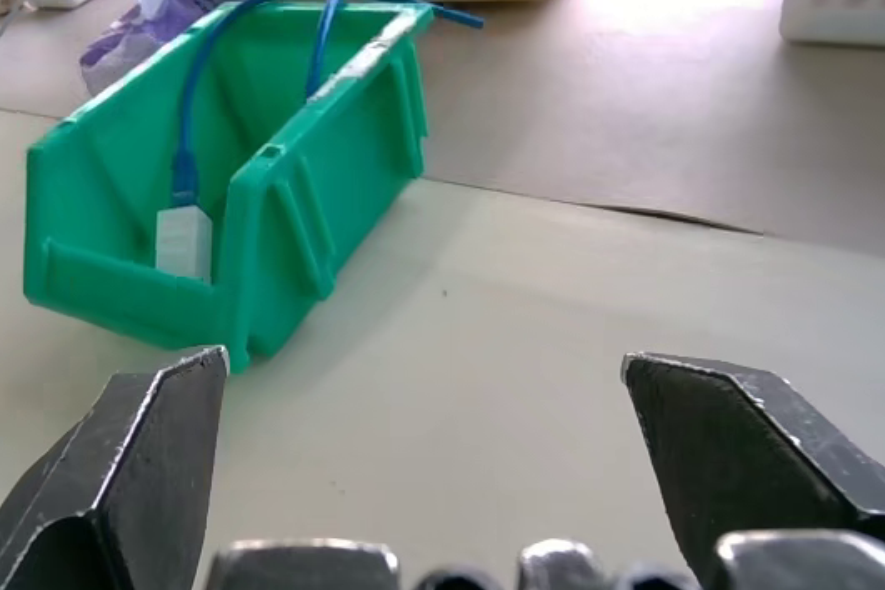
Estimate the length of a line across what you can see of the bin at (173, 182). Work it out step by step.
Real span: about 16.2 cm
Endpoints: (27, 177), (400, 190)
Apparent span = sqrt((400 - 27)^2 + (190 - 177)^2) = 373 px
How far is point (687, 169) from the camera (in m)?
0.300
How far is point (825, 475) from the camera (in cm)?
6.2
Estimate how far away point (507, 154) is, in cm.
34.0
